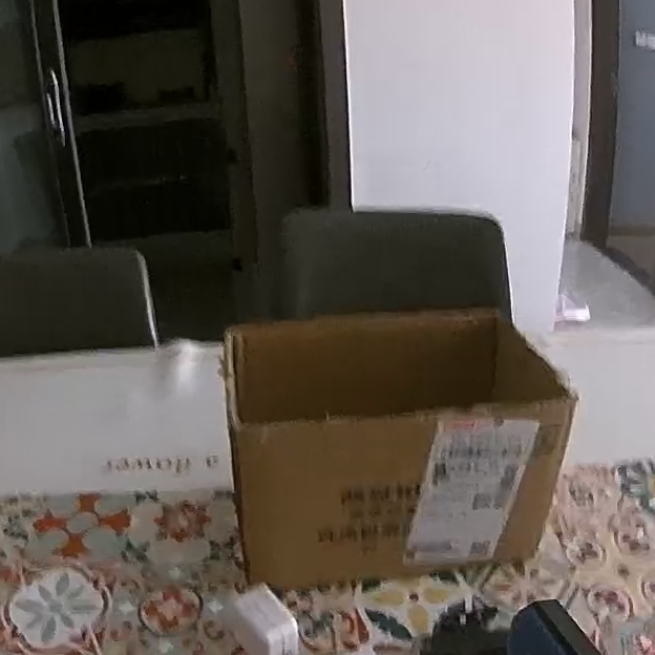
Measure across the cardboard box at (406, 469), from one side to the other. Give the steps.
Real size ≈ 20.9 cm
Edges: (393, 315), (416, 573)
Apparent size = √((416 − 393)² + (573 − 315)²) = 259 px
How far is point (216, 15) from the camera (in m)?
1.509
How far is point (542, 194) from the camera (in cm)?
150.8
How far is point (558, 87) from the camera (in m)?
1.344
